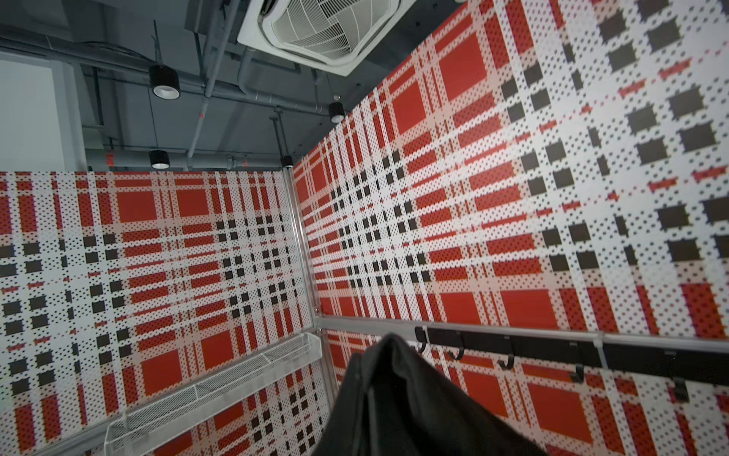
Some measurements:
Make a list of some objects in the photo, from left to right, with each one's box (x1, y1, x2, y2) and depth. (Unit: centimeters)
white wire shelf: [104, 333, 322, 456], 52.2 cm
black pendant light: [149, 65, 180, 100], 180.7 cm

